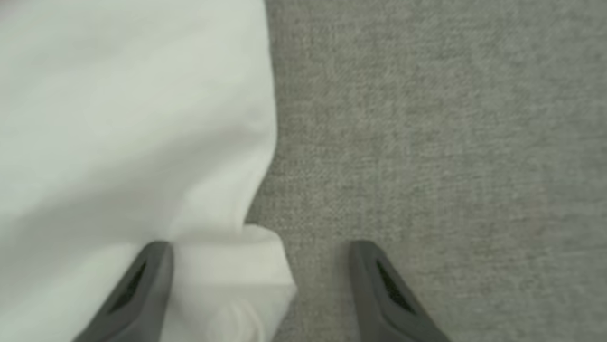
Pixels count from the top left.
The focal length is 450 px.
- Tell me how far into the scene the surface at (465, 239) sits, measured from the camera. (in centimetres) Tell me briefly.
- 9.8 centimetres, roughly.
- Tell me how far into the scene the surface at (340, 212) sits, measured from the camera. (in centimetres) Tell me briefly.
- 9.8 centimetres, roughly.
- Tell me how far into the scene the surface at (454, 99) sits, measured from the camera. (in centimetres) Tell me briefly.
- 11.0 centimetres, roughly.
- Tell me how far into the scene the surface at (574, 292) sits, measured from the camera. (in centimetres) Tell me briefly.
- 9.6 centimetres, roughly.
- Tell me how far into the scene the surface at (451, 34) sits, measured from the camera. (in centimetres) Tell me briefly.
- 11.6 centimetres, roughly.
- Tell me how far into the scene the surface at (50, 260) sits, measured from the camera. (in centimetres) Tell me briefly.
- 8.5 centimetres, roughly.
